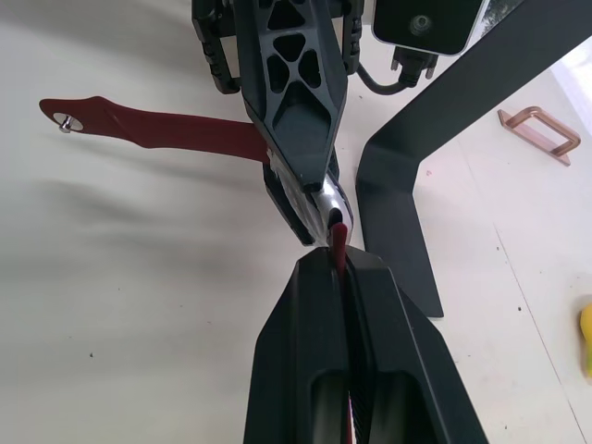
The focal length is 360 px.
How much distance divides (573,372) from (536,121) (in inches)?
13.28

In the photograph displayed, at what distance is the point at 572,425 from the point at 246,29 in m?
0.330

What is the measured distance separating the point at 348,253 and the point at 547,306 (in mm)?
317

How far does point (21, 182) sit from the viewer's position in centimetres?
15.4

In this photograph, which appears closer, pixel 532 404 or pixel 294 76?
pixel 294 76

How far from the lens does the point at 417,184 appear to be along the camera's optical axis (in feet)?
0.995

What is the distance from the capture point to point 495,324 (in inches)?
10.58

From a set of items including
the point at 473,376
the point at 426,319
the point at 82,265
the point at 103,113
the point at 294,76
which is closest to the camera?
the point at 426,319

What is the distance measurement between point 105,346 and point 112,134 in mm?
83

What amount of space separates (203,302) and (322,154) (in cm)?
10.7

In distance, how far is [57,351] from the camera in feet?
0.444

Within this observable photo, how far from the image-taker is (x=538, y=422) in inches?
9.58

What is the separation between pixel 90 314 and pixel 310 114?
0.120 meters

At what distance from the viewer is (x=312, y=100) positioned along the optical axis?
9.3 cm

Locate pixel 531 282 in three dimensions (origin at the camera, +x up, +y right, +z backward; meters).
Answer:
(-0.055, 0.209, -0.319)

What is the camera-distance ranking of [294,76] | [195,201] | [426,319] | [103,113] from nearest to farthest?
1. [426,319]
2. [294,76]
3. [103,113]
4. [195,201]

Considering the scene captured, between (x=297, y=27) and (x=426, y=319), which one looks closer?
(x=426, y=319)

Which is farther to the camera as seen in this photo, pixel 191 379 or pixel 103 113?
pixel 191 379

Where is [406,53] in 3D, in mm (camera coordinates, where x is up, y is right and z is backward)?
(76, 51, -165)

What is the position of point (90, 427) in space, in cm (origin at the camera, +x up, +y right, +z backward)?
(-7.5, -7.4, -13.0)

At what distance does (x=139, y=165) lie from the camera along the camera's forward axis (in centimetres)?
18.4

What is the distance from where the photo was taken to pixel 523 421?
237 mm

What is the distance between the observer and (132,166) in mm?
182
